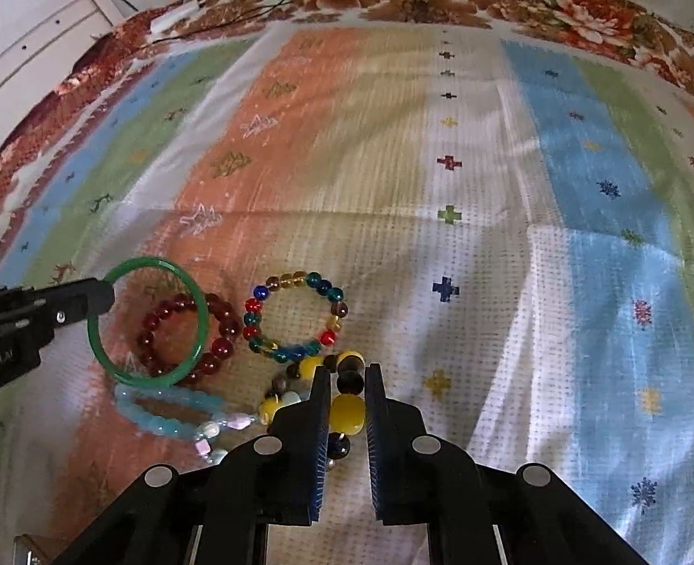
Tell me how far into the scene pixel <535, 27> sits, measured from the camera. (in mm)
approximately 444 mm
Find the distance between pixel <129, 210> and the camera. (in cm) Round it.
approximately 29 cm
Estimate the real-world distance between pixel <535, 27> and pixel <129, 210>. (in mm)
approximately 685 mm
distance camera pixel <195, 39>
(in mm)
approximately 560 mm
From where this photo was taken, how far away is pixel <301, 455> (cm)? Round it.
approximately 7 cm
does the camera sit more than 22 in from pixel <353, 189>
no
